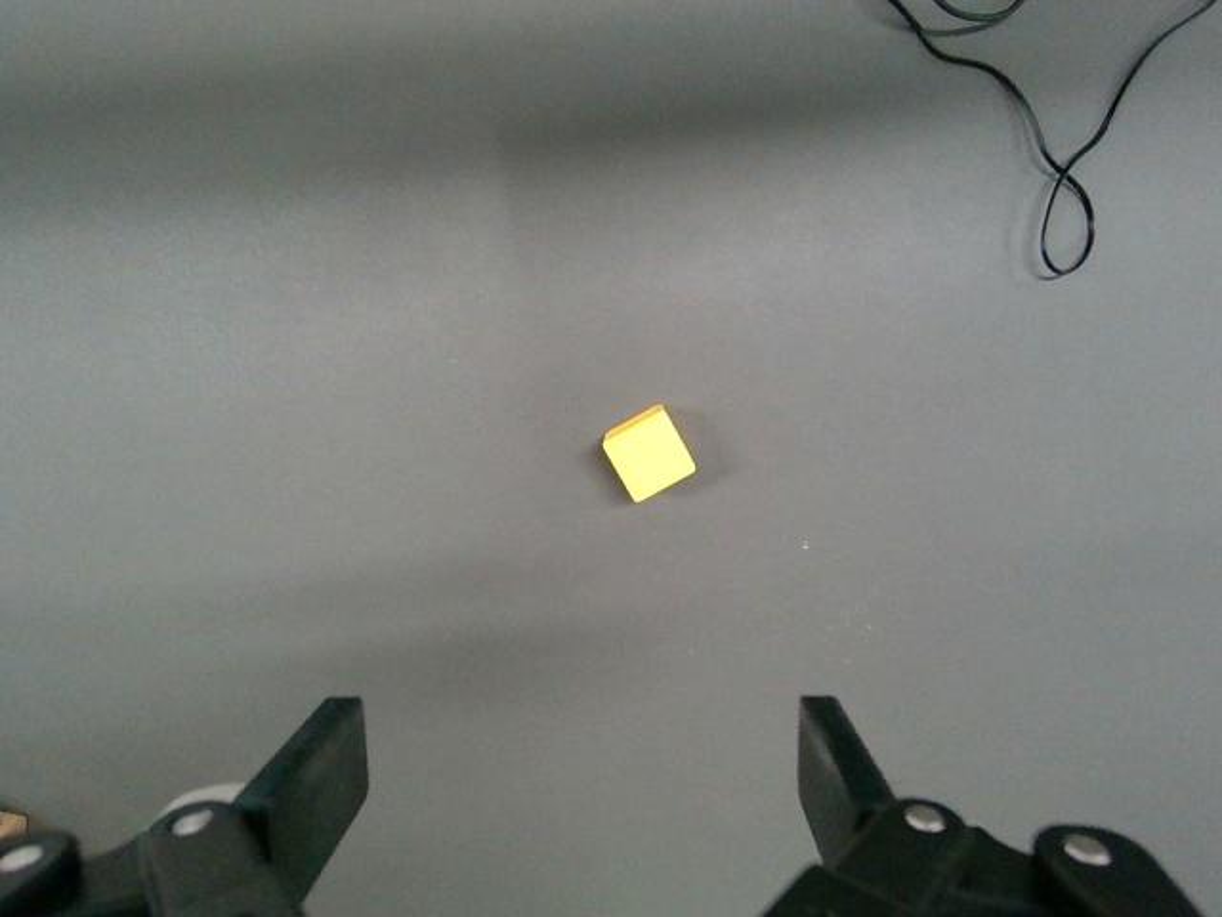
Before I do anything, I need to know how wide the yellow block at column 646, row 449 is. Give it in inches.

About 1.9 inches.

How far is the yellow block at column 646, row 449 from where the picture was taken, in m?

It's 0.523 metres away.

